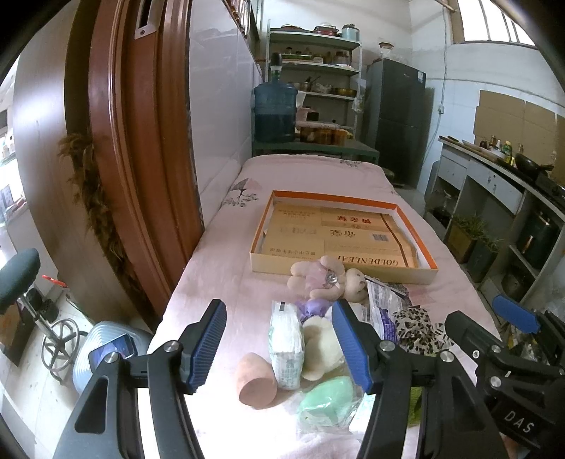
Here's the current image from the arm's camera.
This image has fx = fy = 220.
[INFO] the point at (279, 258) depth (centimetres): 29.2
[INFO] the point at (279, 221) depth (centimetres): 42.2
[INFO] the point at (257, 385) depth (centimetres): 15.6
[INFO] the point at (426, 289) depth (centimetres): 28.6
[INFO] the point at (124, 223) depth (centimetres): 29.4
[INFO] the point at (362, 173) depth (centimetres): 71.4
